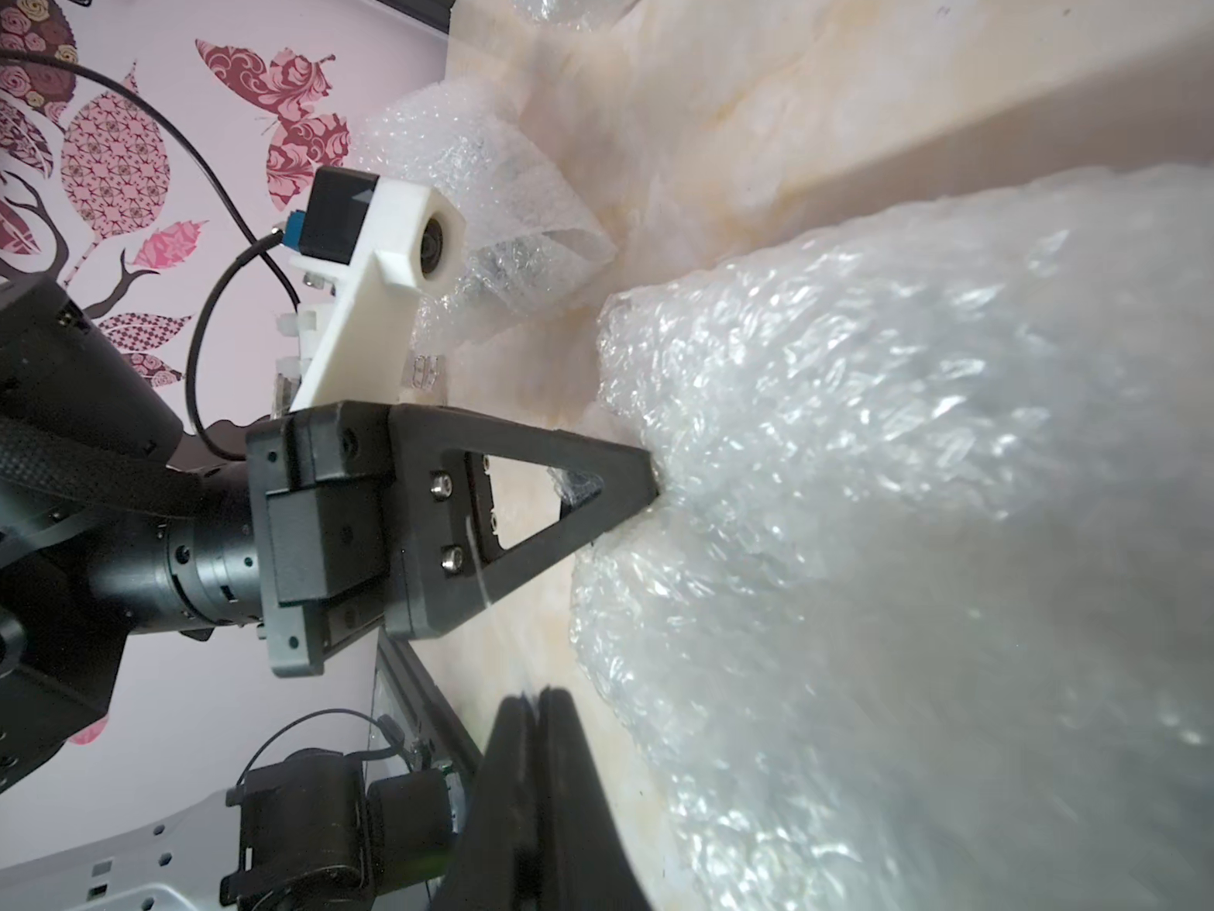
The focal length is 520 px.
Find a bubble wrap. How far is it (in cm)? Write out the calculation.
Location: (445, 140)
Opposite edges: (427, 88), (522, 319)
Apparent size = √((522 - 427)² + (319 - 88)²) = 250 px
True size ≈ 15.8 cm
Distance from the camera = focal length · true size / apparent size = 520 · 15.8 / 250 = 32.9 cm
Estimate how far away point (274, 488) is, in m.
0.138
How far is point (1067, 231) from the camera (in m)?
0.074
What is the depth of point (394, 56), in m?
0.678
